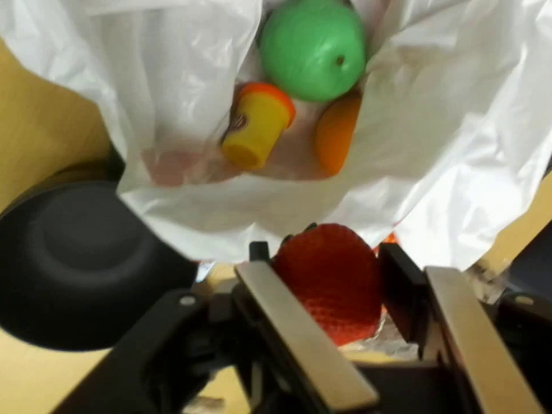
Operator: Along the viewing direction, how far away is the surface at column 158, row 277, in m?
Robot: about 0.399 m
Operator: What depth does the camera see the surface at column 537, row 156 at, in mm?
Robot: about 322 mm
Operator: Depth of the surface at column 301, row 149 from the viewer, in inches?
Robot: about 15.7 in
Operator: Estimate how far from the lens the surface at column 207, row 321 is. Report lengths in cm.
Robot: about 11.4 cm
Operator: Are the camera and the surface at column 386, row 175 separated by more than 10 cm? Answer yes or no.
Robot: yes
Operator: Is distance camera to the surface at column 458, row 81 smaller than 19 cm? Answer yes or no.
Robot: no
